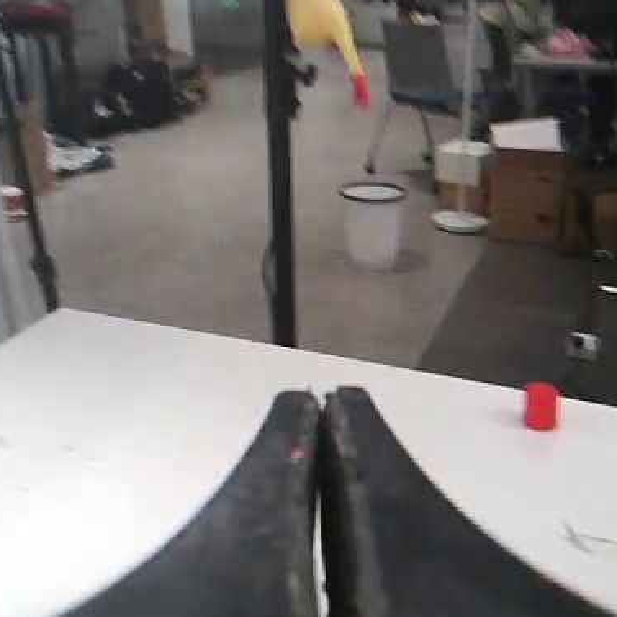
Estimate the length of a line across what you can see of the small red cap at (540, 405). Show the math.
Real size ≈ 4.7 cm
Opposite edges: (540, 382), (540, 431)
Size in pixels = 431 − 382 = 49 px
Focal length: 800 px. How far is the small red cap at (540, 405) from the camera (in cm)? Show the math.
Depth = focal length × real size ÷ size in pixels = 800 × 4.7 ÷ 49 = 76.7 cm
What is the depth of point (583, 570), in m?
0.599
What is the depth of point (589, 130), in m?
3.462
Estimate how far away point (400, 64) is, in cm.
376.7
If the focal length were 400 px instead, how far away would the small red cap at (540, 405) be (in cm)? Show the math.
Depth = focal length × real size ÷ size in pixels = 400 × 4.7 ÷ 49 = 38.4 cm
